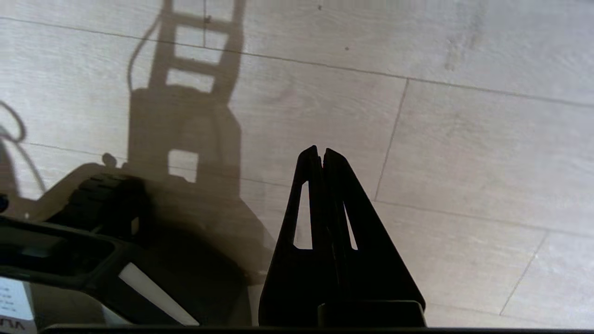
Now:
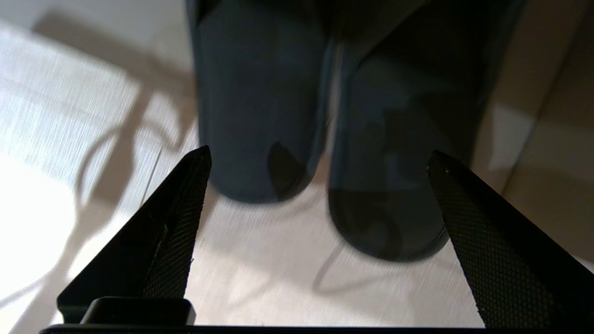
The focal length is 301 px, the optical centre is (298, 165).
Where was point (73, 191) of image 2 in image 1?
out of view
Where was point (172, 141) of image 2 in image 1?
out of view
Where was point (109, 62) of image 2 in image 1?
out of view
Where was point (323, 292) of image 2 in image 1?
out of view
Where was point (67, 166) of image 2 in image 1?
out of view
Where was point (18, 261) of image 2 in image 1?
[141, 15]
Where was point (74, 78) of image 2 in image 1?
out of view
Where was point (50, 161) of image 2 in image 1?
out of view
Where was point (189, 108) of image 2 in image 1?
out of view
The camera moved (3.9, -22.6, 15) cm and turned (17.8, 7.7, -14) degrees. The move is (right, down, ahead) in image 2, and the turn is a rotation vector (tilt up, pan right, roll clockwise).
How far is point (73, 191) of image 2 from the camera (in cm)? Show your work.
Same point in image 1: out of view, so can't triangulate
Estimated depth ≈ 28.4 cm
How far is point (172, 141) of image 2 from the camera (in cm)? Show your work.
Same point in image 1: out of view, so can't triangulate
Estimated depth ≈ 27.7 cm
